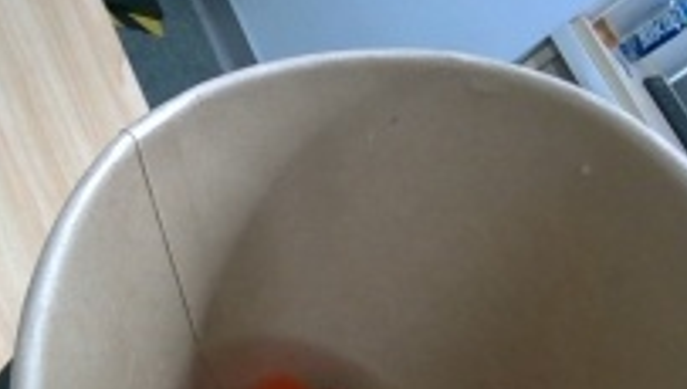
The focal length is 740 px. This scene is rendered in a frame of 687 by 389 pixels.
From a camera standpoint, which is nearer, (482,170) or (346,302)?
(482,170)

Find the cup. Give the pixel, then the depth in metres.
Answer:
[438,356], 0.130 metres

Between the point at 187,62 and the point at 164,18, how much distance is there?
0.12m

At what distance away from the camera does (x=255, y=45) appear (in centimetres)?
182.0

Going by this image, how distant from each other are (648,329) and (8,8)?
49.8 cm

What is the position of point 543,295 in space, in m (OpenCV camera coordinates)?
(0.028, 0.015, 0.105)

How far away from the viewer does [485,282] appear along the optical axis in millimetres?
114

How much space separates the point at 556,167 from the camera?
9.5 cm

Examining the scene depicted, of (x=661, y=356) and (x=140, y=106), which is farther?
(x=140, y=106)

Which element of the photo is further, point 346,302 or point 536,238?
point 346,302

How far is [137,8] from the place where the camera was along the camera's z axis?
5.500 ft

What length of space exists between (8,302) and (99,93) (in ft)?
0.62

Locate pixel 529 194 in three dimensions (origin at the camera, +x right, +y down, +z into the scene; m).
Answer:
(0.024, 0.000, 0.098)

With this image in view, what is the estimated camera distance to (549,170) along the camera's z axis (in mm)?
96

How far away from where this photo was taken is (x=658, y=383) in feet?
0.29

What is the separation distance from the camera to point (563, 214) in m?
0.10

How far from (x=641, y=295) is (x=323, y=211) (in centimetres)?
4.5

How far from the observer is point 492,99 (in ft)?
0.31
